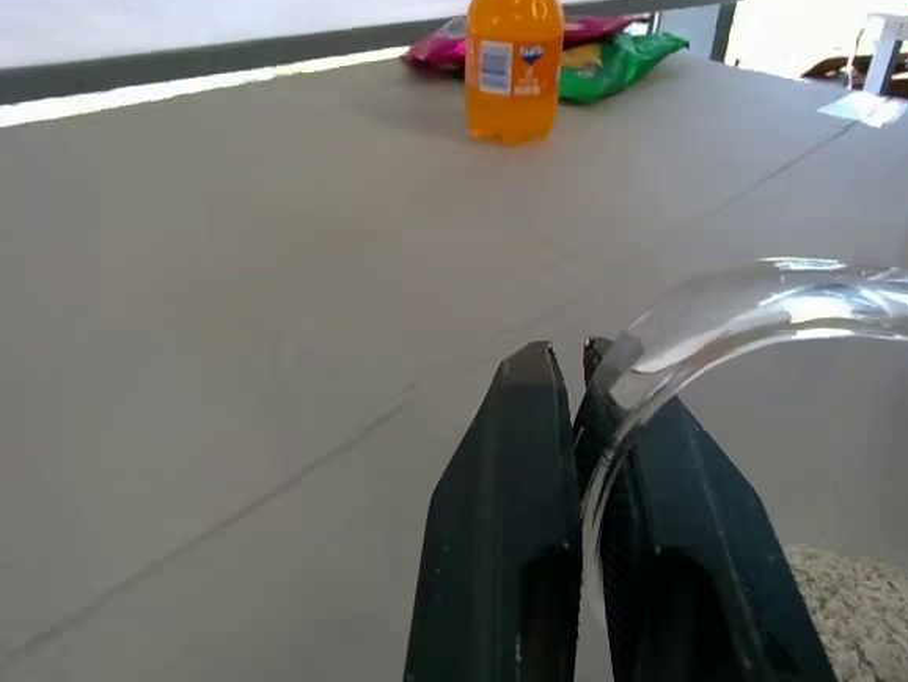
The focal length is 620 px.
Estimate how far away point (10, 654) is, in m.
0.133
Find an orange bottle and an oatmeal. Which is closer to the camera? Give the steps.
Orange bottle: pixel (514, 30), depth ≈ 37.1 cm
Oatmeal: pixel (880, 619), depth ≈ 14.1 cm
Comparison: 14.1 < 37.1
Answer: oatmeal
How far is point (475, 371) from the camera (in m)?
0.220
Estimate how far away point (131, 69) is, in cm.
56.6
